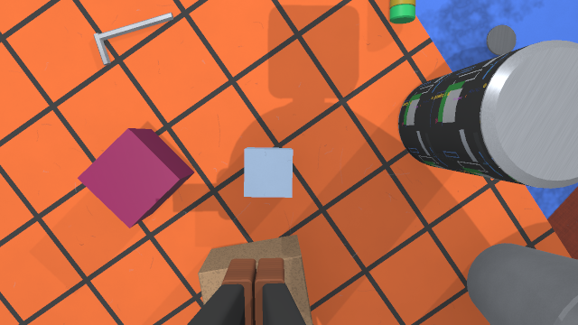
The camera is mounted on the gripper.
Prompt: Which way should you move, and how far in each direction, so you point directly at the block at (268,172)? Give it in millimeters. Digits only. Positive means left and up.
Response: -1, 38

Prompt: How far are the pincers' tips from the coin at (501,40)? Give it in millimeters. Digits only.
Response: 257

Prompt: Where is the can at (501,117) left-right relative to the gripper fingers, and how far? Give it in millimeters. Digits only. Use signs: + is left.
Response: -105

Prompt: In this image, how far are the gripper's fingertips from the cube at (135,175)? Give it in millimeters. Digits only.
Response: 125

